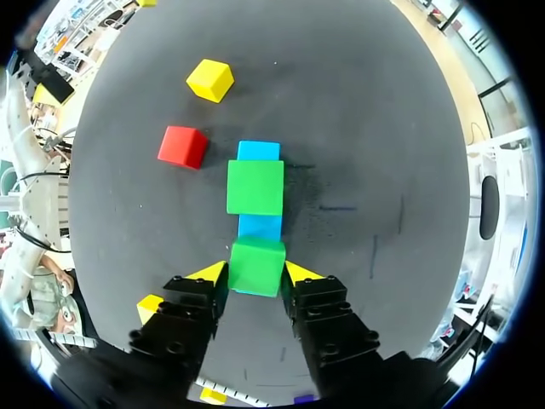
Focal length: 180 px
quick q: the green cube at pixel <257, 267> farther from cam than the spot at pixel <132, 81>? no
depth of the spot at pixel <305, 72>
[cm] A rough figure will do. approx. 15 centimeters
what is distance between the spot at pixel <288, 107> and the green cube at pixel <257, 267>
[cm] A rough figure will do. approx. 14 centimeters
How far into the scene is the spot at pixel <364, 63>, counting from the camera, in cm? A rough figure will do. approx. 14 centimeters
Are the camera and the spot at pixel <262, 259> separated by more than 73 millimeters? yes
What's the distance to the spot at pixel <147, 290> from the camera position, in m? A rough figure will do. approx. 0.16 meters
